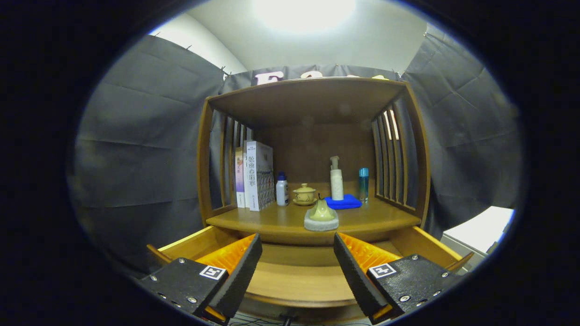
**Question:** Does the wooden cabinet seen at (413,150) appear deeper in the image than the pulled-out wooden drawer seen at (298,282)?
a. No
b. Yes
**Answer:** b.

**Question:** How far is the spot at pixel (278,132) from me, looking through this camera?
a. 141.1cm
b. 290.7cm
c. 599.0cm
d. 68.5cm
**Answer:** d.

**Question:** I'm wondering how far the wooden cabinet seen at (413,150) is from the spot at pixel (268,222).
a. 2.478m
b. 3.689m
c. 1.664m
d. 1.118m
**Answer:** d.

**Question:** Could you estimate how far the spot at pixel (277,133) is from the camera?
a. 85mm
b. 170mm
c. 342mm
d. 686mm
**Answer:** d.

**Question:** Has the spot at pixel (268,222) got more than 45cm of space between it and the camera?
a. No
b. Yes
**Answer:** a.

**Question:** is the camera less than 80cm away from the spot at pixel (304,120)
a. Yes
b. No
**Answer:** a.

